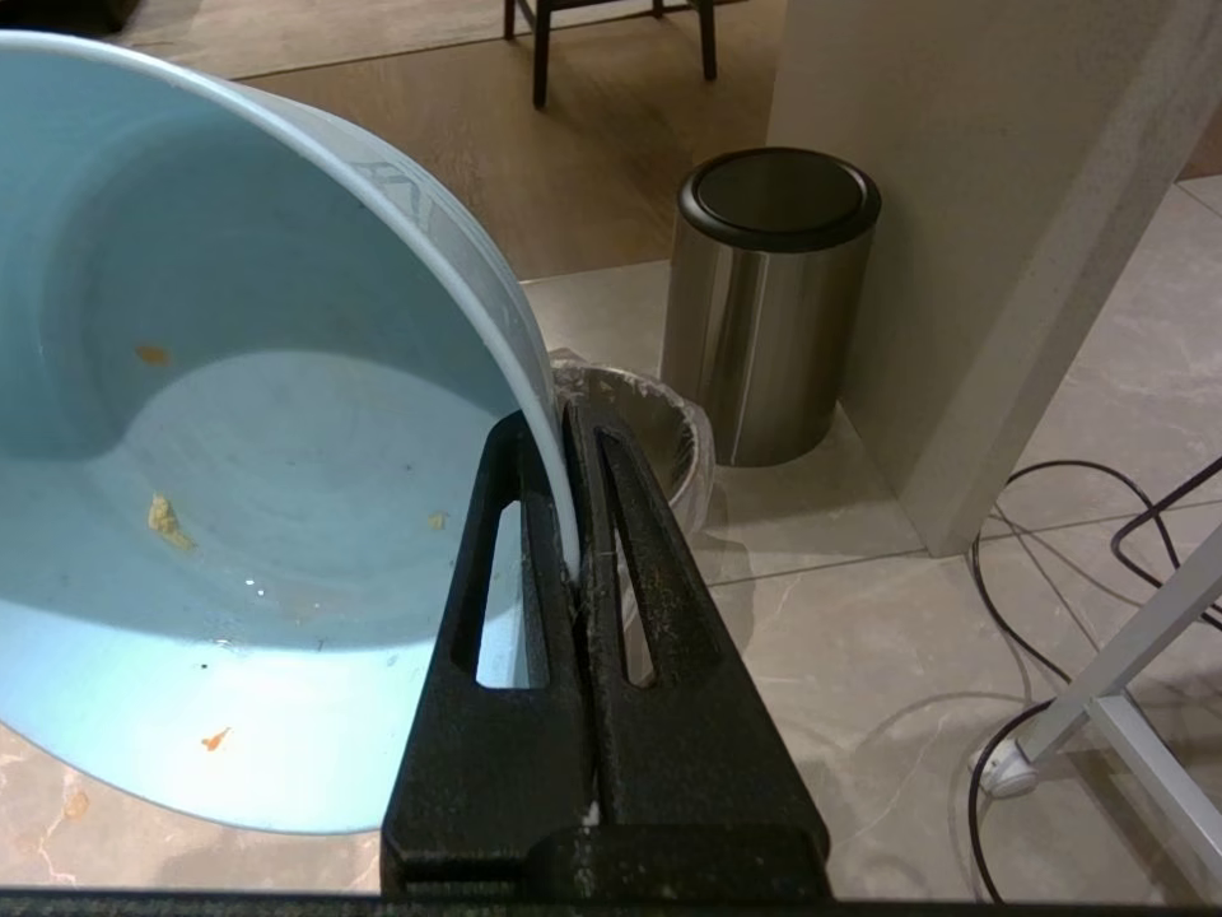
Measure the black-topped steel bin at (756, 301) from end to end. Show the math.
True size ≈ 36.3 cm
Opposite edges: (721, 463), (791, 149)
Size in the image = sqrt((791 - 721)^2 + (463 - 149)^2) = 322 px
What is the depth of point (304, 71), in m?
2.034
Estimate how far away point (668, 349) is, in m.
1.001
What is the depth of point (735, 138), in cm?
158.8
